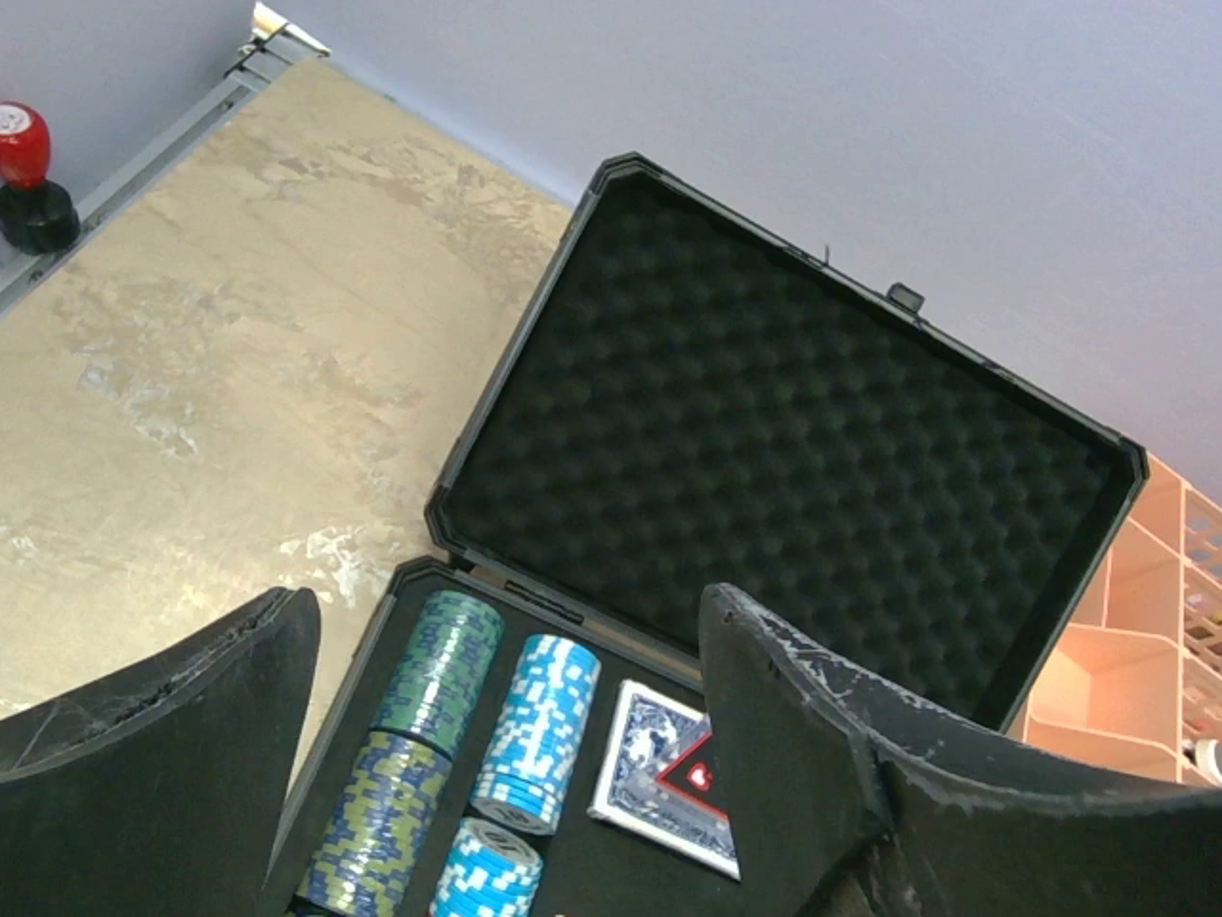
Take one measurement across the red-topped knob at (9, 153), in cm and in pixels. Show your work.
Physical size ~ 4.1 cm
Opposite edges: (9, 102), (9, 184)
Size in pixels = 184 - 102 = 82 px
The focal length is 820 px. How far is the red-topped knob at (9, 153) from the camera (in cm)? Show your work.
Depth = focal length * physical size / size in pixels = 820 * 4.1 / 82 = 41.0 cm
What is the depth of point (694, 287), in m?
0.409
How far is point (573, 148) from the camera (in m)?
0.622
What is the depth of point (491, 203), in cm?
60.4
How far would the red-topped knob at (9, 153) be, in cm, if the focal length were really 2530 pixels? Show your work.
Depth = focal length * physical size / size in pixels = 2530 * 4.1 / 82 = 126.5 cm
